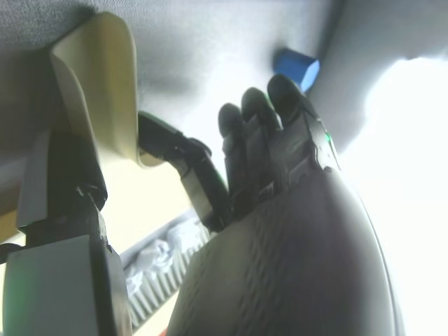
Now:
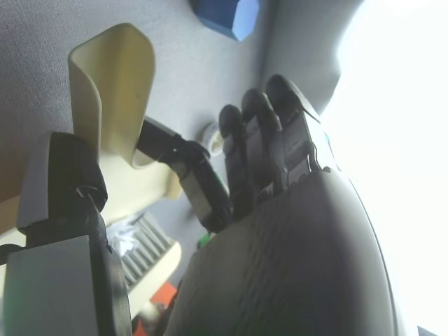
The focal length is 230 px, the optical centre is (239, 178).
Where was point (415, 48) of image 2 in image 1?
[428, 104]
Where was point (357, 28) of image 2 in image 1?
[383, 86]
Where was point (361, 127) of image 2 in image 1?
[381, 162]
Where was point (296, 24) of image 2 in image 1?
[334, 78]
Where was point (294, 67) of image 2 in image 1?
[328, 110]
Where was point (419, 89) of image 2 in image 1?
[431, 135]
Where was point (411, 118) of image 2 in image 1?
[423, 157]
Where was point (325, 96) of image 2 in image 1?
[353, 134]
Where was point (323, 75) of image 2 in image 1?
[353, 118]
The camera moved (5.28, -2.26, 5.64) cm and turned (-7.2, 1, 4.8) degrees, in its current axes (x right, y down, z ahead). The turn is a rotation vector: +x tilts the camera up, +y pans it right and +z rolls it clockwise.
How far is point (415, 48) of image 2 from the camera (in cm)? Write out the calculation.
Same point in image 1: (428, 104)
Lens distortion: small
With the camera's turn undone = (428, 104) rotated by (7.2, -1, -4.8) degrees = (423, 56)
Parallax in x = 423 - 415 = 8 px, too small to triangulate
Estimated depth ≈ 21.4 cm
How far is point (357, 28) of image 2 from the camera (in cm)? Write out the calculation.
Same point in image 1: (383, 86)
Lens distortion: small
With the camera's turn undone = (383, 86) rotated by (7.2, -1, -4.8) degrees = (377, 39)
Parallax in x = 377 - 357 = 20 px
Pixels from centre = 377 - 239 = 138 px
Depth = (focal length * move right - pixels from centre * move ahead) / parallax = (230 * 5.28 - 138 * 5.64) / 20 = (1214.4 - 778.32) / 20 = 436.08 / 20 = 21.8 cm
